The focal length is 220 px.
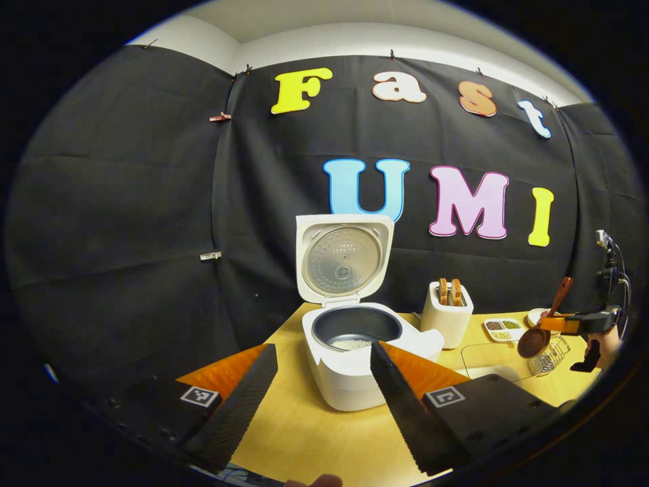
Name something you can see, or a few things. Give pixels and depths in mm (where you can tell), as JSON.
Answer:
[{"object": "small wire basket", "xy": [548, 358]}, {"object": "wooden bench", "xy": [320, 433]}, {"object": "white rice cooker", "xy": [360, 358], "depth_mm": 294}]

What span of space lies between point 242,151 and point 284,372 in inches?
37.36

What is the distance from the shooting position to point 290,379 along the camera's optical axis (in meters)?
0.419

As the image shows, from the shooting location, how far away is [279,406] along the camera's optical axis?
12.78 inches

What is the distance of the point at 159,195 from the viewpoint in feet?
1.955

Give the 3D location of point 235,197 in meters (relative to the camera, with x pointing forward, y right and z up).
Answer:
(0.876, -0.390, 0.229)

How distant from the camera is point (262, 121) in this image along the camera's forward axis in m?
0.793

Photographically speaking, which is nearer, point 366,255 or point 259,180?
point 366,255

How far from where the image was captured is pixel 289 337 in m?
0.621

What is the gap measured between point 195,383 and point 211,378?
0.42 inches

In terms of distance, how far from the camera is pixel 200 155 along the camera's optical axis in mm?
747

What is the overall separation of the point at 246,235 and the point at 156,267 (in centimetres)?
42.1

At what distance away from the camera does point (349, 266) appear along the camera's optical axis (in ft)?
1.756

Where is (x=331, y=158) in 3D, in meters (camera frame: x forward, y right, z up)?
(0.790, 0.028, 0.378)

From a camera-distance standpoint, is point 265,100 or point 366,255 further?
point 265,100

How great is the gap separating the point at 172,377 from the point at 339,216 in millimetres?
964

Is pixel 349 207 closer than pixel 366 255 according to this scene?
No

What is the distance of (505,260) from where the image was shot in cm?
64.7
